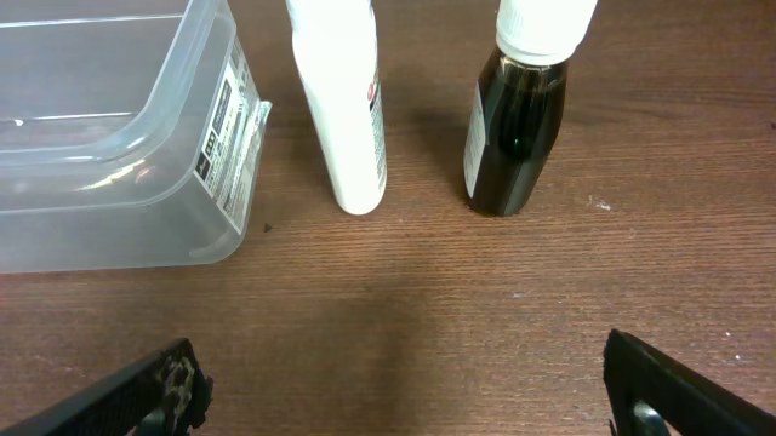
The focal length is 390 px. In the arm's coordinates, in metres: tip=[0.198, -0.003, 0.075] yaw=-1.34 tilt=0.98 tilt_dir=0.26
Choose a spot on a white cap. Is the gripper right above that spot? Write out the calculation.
White cap: pixel (542, 24)
Where the gripper would land: (395, 402)
Offset right in the picture ≈ 0.052 m
Offset up in the picture ≈ 0.099 m
Picture right, in the arm's axes = (cos(yaw), sin(yaw)) = (cos(-1.34), sin(-1.34)) = (0.229, -0.973)
Picture up, in the arm's axes = (-sin(yaw), cos(yaw)) = (0.973, 0.229)
Move = offset right * picture right + offset up * picture up = 0.052 * (0.229, -0.973) + 0.099 * (0.973, 0.229) = (0.108, -0.028) m
New position = tip + move = (0.198, -0.003) + (0.108, -0.028) = (0.306, -0.031) m
Length of the move = sqrt(0.108^2 + (-0.028)^2) = 0.112 m
Lined up (within 0.02 m)? 0.112 >= 0.02, so no
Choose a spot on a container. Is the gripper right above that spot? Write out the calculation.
Container: pixel (109, 156)
Where the gripper would land: (395, 402)
Offset right in the picture ≈ -0.083 m
Offset up in the picture ≈ 0.058 m
Picture right, in the arm's axes = (cos(yaw), sin(yaw)) = (cos(-1.34), sin(-1.34)) = (0.229, -0.973)
Picture up, in the arm's axes = (-sin(yaw), cos(yaw)) = (0.973, 0.229)
Move = offset right * picture right + offset up * picture up = -0.083 * (0.229, -0.973) + 0.058 * (0.973, 0.229) = (0.037, 0.094) m
New position = tip + move = (0.198, -0.003) + (0.037, 0.094) = (0.235, 0.091) m
Length of the move = sqrt(0.037^2 + 0.094^2) = 0.101 m
Lined up (within 0.02 m)? 0.101 >= 0.02, so no
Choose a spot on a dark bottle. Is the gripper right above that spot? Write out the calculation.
Dark bottle: pixel (521, 84)
Where the gripper would land: (395, 402)
Offset right in the picture ≈ 0.051 m
Offset up in the picture ≈ 0.098 m
Picture right, in the arm's axes = (cos(yaw), sin(yaw)) = (cos(-1.34), sin(-1.34)) = (0.229, -0.973)
Picture up, in the arm's axes = (-sin(yaw), cos(yaw)) = (0.973, 0.229)
Move = offset right * picture right + offset up * picture up = 0.051 * (0.229, -0.973) + 0.098 * (0.973, 0.229) = (0.107, -0.027) m
New position = tip + move = (0.198, -0.003) + (0.107, -0.027) = (0.305, -0.030) m
Length of the move = sqrt(0.107^2 + (-0.027)^2) = 0.110 m
Lined up (within 0.02 m)? 0.110 >= 0.02, so no
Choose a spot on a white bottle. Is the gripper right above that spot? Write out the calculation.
White bottle: pixel (335, 30)
Where the gripper would land: (395, 402)
Offset right in the picture ≈ -0.015 m
Offset up in the picture ≈ 0.099 m
Picture right, in the arm's axes = (cos(yaw), sin(yaw)) = (cos(-1.34), sin(-1.34)) = (0.229, -0.973)
Picture up, in the arm's axes = (-sin(yaw), cos(yaw)) = (0.973, 0.229)
Move = offset right * picture right + offset up * picture up = -0.015 * (0.229, -0.973) + 0.099 * (0.973, 0.229) = (0.093, 0.037) m
New position = tip + move = (0.198, -0.003) + (0.093, 0.037) = (0.291, 0.034) m
Length of the move = sqrt(0.093^2 + 0.037^2) = 0.100 m
Lined up (within 0.02 m)? 0.100 >= 0.02, so no
